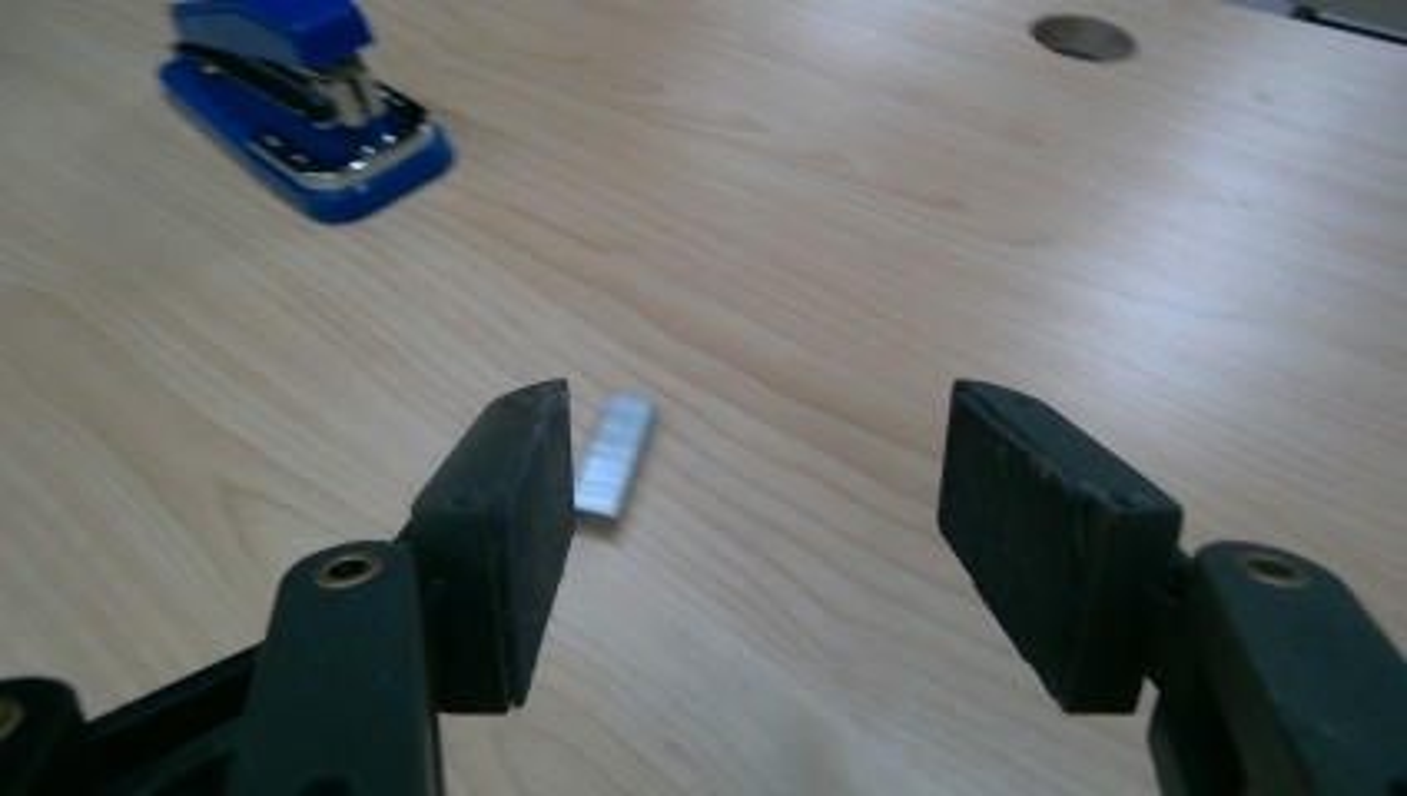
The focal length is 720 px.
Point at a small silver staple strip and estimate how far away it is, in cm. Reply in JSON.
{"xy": [615, 456], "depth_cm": 18.1}
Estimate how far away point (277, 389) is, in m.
0.204
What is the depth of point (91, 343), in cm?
21.3
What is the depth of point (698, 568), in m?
0.171
